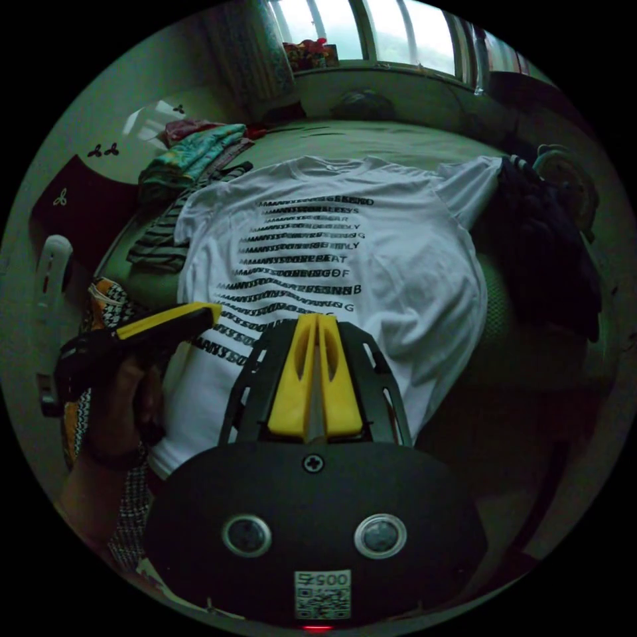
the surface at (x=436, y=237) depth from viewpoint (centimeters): 22
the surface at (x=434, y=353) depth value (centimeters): 20
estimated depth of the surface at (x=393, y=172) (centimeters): 33
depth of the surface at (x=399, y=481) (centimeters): 4
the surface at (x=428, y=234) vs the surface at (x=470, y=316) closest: surface at (x=470, y=316)
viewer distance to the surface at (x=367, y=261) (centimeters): 23
